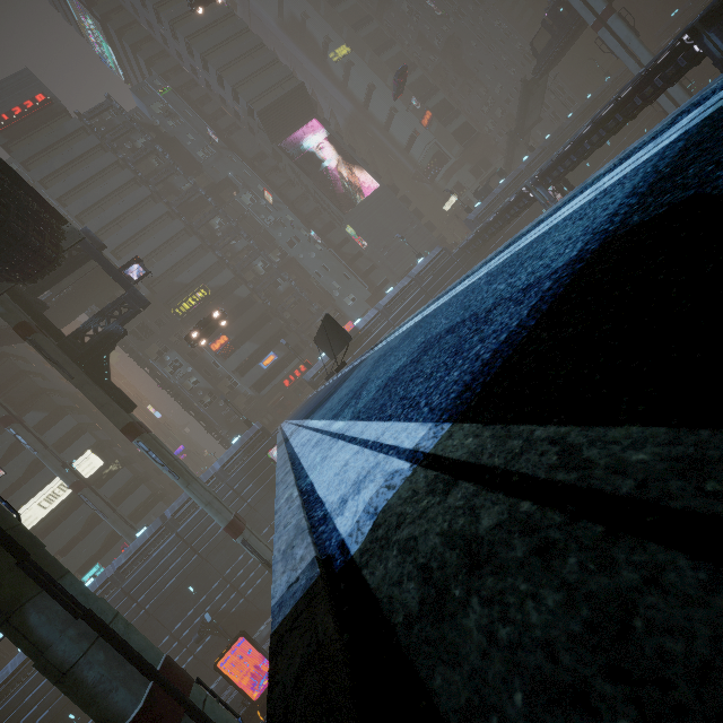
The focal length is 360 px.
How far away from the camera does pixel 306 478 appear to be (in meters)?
3.53

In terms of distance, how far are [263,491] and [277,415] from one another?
1478 cm

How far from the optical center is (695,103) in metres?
3.00

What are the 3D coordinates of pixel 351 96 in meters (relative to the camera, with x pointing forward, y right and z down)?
(73.94, -1.96, -54.18)

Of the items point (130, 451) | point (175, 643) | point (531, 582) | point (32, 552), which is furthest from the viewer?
point (130, 451)

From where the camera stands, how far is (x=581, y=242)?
7.77 ft

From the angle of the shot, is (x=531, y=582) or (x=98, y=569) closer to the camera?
(x=531, y=582)

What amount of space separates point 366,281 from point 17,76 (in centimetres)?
5143

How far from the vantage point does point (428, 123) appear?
2729 inches

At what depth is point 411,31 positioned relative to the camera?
242 ft

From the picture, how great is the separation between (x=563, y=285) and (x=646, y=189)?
0.88m

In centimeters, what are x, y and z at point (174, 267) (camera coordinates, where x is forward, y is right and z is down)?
(4675, -2418, -1220)

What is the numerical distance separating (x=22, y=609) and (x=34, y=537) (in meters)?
2.31

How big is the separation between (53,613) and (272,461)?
2779 centimetres

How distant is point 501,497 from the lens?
0.98 meters

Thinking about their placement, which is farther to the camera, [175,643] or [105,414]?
[175,643]

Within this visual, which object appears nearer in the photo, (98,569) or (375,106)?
(98,569)

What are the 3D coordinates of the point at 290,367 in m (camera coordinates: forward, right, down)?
(47.72, -9.32, 0.82)

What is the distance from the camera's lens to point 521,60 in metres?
72.1

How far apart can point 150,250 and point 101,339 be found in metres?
27.1

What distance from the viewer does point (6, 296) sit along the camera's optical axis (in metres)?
23.8

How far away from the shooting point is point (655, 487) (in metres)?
0.66

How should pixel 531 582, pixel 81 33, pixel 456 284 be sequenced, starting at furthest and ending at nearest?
pixel 81 33 → pixel 456 284 → pixel 531 582
